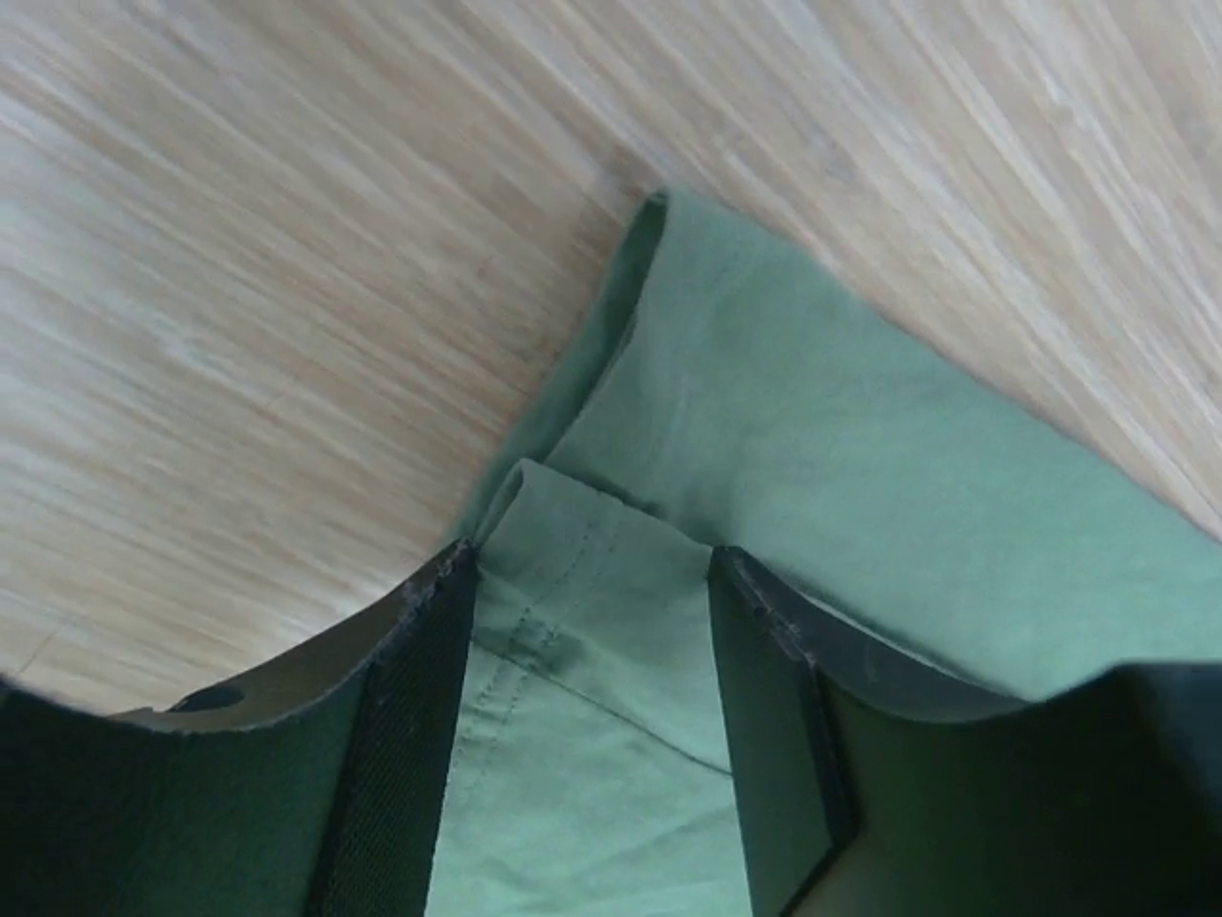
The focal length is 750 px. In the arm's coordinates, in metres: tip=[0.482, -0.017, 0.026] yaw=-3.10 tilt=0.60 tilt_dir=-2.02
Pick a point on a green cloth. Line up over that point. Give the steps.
Green cloth: pixel (732, 402)
Spot straight below the gripper: (589, 544)
Error right in the image ≈ 0.031 m
Error up in the image ≈ 0.027 m
Image right, in the arm's axes = (cos(yaw), sin(yaw)) = (cos(-3.10), sin(-3.10)) = (-0.999, -0.042)
Image up, in the arm's axes = (-sin(yaw), cos(yaw)) = (0.042, -0.999)
Move = error right × image right + error up × image up = 0.031 × (-0.999, -0.042) + 0.027 × (0.042, -0.999) = (-0.030, -0.028) m
Target = tip + move = (0.482, -0.017) + (-0.030, -0.028) = (0.452, -0.045) m
Distance to move = √((-0.030)² + (-0.028)²) = 0.041 m
Already lined up (within 0.02 m)? 0.041 ≥ 0.02, so no
